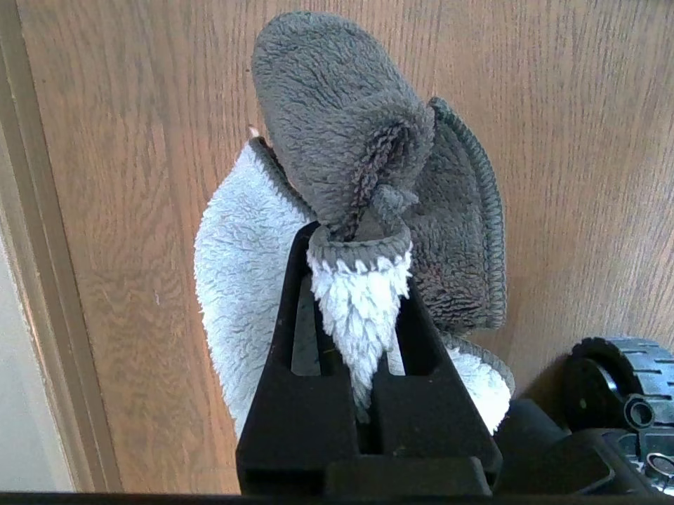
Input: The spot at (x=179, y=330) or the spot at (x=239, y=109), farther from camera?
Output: spot at (x=179, y=330)
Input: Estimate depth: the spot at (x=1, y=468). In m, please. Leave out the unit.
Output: 0.395
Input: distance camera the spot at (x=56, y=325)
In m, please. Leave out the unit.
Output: 0.445
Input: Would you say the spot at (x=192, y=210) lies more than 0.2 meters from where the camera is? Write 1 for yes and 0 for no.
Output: 1
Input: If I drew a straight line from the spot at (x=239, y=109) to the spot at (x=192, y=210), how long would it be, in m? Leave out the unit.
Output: 0.113
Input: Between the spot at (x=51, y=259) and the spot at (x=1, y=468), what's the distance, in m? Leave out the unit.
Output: 0.199
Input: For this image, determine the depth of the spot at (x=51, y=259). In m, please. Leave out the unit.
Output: 0.433
